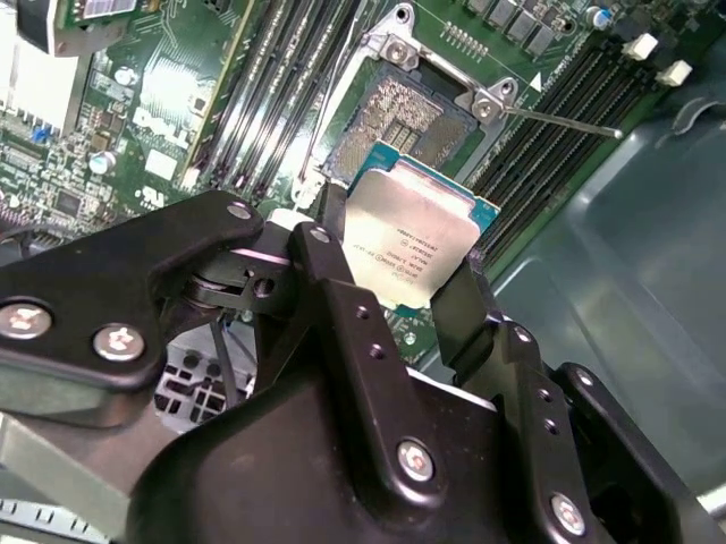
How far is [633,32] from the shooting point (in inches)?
6.73

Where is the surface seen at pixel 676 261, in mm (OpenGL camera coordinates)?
(115, 3, -162)

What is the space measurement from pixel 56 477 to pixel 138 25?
0.192 m

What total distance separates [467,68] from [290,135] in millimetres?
85

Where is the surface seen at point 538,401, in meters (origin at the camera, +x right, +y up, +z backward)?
(0.036, -0.027, -0.091)

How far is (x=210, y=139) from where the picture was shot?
0.680 ft

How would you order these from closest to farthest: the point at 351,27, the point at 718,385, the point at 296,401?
the point at 296,401 < the point at 718,385 < the point at 351,27

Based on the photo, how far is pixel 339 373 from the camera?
73 mm

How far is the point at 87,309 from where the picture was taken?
0.063 meters

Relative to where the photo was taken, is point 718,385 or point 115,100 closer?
point 718,385

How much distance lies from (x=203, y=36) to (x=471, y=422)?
0.187 meters

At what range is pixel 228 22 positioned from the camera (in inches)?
7.30

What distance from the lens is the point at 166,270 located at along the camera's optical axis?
3.11 inches

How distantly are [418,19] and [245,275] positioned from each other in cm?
14.2

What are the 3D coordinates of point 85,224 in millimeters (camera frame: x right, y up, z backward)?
(-148, 24, -239)

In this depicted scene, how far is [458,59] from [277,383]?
0.562 ft

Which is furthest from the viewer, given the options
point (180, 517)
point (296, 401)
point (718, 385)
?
point (718, 385)

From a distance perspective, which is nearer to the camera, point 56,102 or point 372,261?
point 372,261

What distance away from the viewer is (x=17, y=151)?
8.53 inches

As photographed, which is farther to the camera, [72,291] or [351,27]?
[351,27]

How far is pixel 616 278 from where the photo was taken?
18.4 centimetres

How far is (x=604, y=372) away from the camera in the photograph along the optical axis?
16.8 cm

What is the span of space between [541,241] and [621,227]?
0.046m
